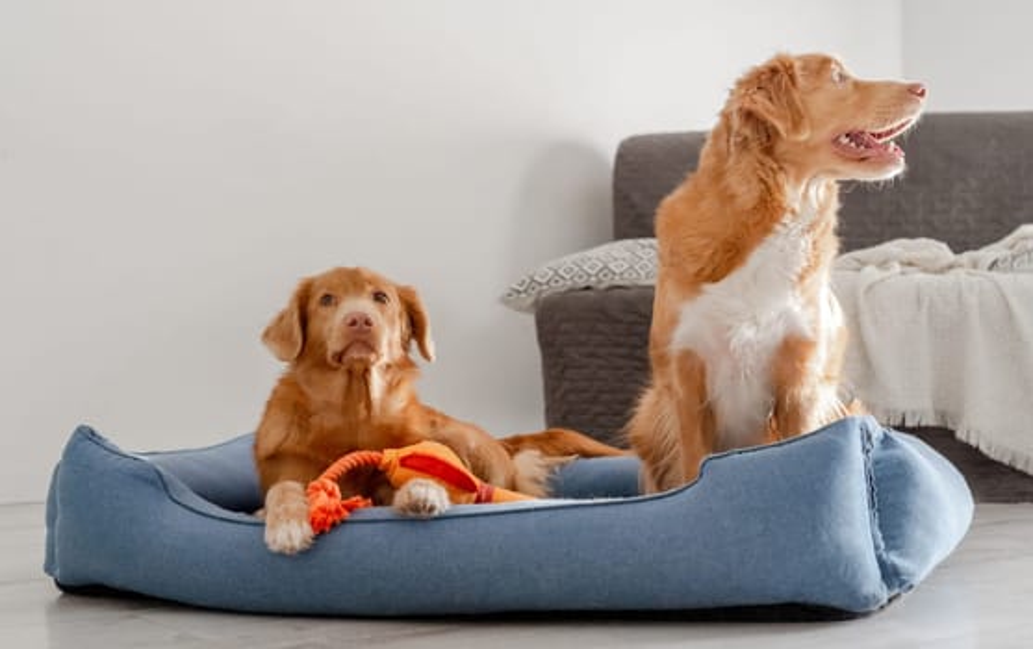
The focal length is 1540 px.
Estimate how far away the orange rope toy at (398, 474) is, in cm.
263.7
